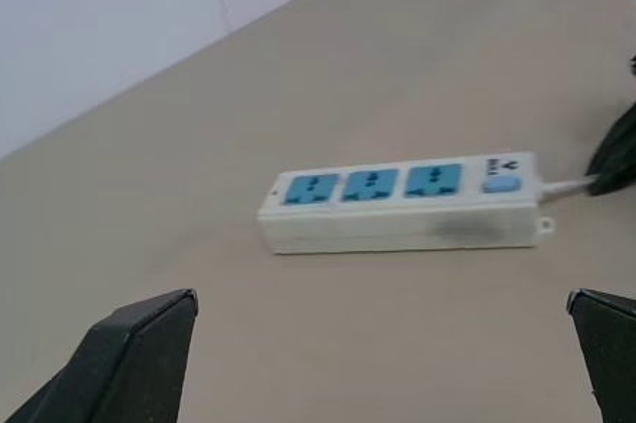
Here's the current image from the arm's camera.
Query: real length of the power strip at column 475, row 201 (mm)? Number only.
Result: 170
